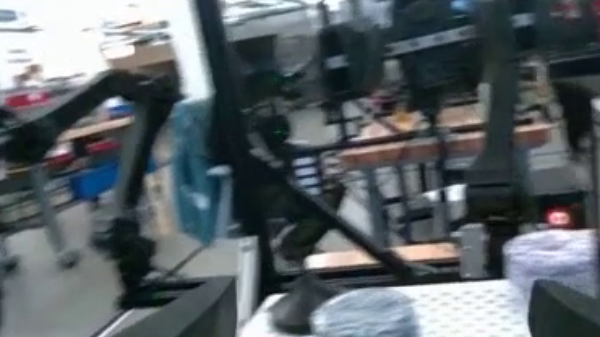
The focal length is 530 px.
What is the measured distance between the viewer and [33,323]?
10.445 feet

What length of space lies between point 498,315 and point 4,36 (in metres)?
5.59

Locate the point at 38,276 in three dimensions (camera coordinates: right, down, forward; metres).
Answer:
(-1.969, 0.821, 4.060)

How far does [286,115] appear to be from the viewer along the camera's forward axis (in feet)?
7.64

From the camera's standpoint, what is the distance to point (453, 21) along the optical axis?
44.7 cm

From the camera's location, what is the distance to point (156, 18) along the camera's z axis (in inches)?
202.83

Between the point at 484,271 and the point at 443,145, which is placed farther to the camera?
the point at 443,145

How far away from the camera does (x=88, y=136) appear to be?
492.7 centimetres

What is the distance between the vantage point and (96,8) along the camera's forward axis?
518.6 centimetres

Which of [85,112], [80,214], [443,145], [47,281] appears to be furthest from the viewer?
[80,214]

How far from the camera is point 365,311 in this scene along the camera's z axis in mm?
297

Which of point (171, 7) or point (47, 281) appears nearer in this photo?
point (47, 281)

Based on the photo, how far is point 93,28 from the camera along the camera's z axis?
5.21 m

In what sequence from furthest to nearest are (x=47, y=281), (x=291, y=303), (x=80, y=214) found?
1. (x=80, y=214)
2. (x=47, y=281)
3. (x=291, y=303)

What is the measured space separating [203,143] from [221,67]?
5.777ft

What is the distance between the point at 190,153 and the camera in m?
2.55

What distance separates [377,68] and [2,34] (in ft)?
17.79

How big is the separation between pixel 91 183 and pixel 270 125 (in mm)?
3048

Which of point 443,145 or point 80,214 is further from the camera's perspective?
point 80,214

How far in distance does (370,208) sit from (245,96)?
1.39 meters

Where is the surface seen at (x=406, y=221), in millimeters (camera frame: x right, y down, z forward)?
(665, 329, 3222)

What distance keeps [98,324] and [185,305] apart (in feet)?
10.50

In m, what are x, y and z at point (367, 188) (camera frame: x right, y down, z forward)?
(0.271, 0.082, 2.084)
